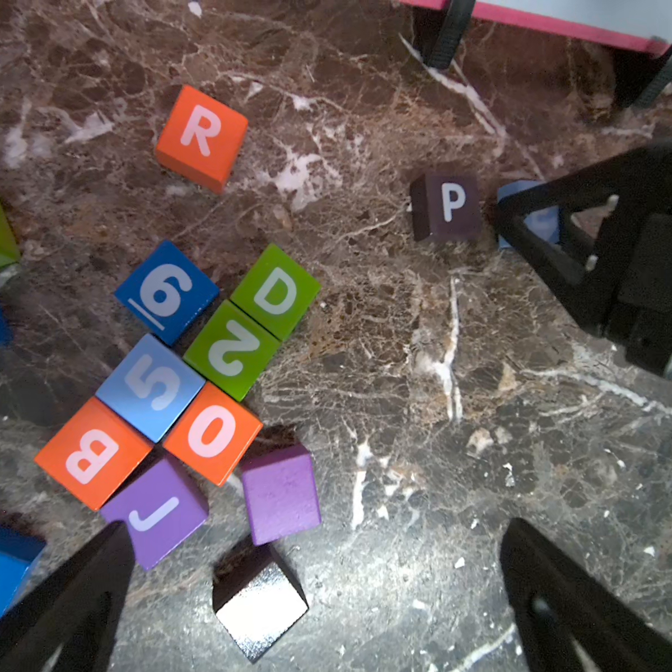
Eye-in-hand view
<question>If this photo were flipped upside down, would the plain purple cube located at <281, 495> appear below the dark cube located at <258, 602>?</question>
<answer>Yes.</answer>
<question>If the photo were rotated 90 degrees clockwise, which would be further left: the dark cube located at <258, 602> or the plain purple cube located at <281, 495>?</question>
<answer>The dark cube.</answer>
